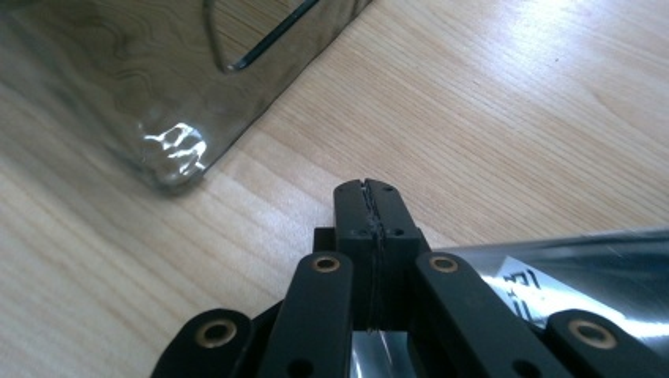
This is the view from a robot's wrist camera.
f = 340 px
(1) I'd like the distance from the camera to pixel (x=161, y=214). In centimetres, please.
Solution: 11.4 centimetres
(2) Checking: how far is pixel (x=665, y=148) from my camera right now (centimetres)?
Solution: 14.1 centimetres
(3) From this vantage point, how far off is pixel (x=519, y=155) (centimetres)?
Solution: 13.4 centimetres
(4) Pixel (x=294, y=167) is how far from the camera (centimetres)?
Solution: 12.5 centimetres
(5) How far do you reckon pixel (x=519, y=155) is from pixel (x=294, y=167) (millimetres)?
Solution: 88 millimetres
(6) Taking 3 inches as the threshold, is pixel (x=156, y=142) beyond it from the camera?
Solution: Yep
